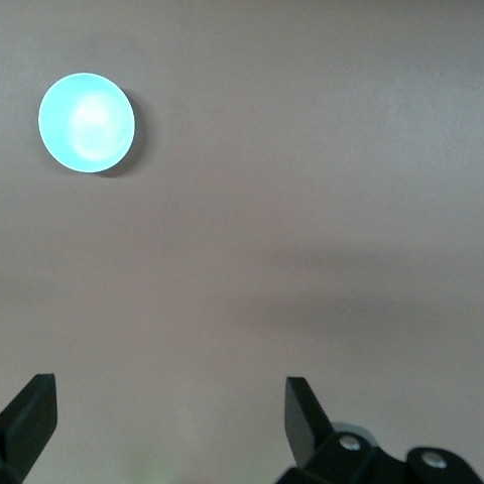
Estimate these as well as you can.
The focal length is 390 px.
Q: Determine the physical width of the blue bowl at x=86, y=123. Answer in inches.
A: That'd be about 4.8 in.
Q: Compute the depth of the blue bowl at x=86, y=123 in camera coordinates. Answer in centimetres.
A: 52.2 cm.
